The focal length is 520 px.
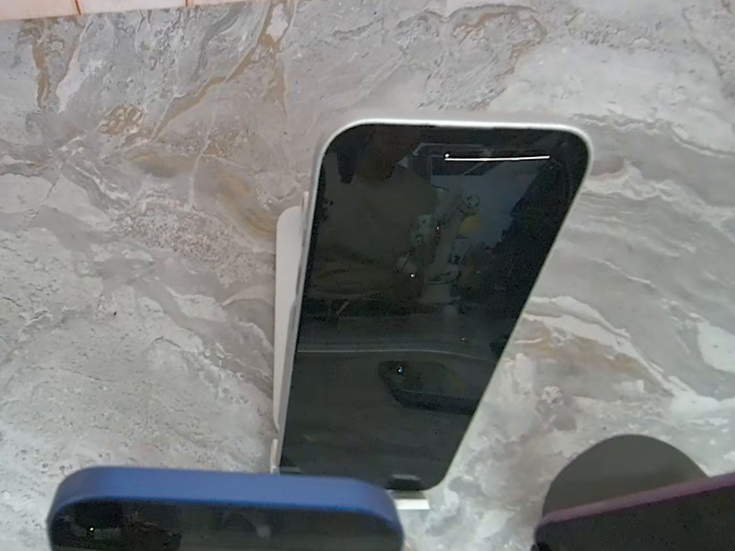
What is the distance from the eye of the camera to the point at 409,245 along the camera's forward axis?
162 millimetres

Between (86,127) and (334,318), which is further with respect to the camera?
(86,127)

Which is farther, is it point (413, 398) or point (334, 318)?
point (413, 398)

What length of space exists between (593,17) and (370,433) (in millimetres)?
278

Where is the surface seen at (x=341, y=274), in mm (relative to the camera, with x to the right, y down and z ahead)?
(-9, 0, 164)

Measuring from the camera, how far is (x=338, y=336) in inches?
6.94

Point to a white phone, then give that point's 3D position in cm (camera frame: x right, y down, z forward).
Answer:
[430, 297], at (1.7, 0.7, 17.3)

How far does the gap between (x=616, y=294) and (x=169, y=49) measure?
26.7 cm

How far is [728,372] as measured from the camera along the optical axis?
30.1 cm

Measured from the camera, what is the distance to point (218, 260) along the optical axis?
25.9 cm

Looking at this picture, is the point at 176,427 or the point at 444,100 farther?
the point at 444,100

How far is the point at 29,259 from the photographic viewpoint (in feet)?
0.771

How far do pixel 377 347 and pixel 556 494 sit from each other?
0.131m

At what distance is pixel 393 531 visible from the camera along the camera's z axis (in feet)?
0.332

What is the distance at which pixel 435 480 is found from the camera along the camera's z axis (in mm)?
228

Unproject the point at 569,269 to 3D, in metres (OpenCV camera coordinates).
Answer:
(0.095, -0.001, 0.303)

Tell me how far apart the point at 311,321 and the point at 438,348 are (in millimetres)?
44

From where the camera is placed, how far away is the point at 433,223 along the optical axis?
16.0 cm
